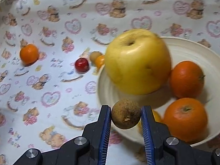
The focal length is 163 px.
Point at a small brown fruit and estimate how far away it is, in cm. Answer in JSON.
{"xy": [126, 114], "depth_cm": 11.4}
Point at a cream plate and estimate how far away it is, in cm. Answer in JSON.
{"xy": [219, 75], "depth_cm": 21.9}
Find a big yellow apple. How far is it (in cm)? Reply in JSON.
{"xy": [138, 61], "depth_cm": 17.6}
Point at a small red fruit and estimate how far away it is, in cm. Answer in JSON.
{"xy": [81, 64], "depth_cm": 26.7}
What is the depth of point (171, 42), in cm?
27.3
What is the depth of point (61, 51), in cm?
32.2
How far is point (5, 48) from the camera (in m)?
0.36
